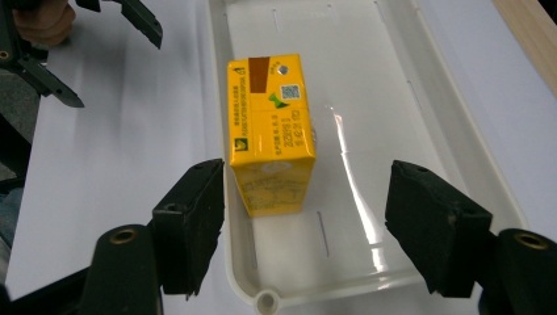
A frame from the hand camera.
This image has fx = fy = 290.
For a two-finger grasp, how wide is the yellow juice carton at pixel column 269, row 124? 3.9 centimeters
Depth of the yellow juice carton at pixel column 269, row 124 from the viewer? 14.1 centimeters
